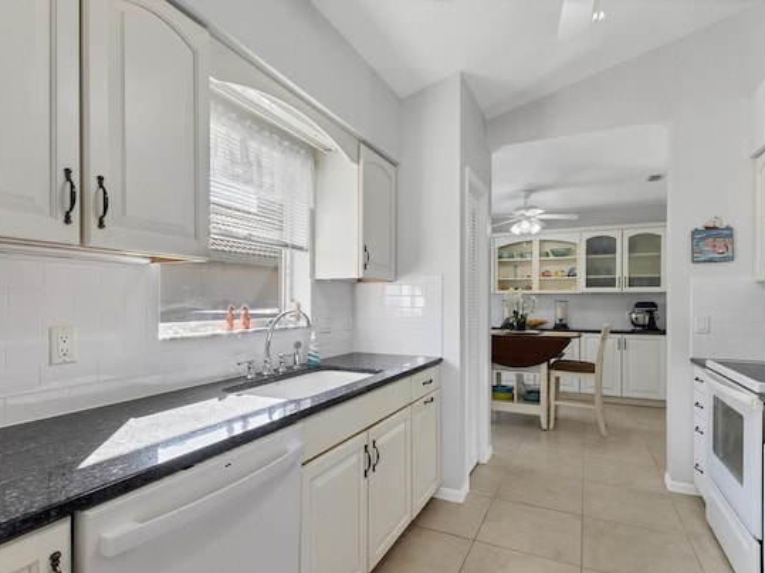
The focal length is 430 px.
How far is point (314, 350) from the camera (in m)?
2.354
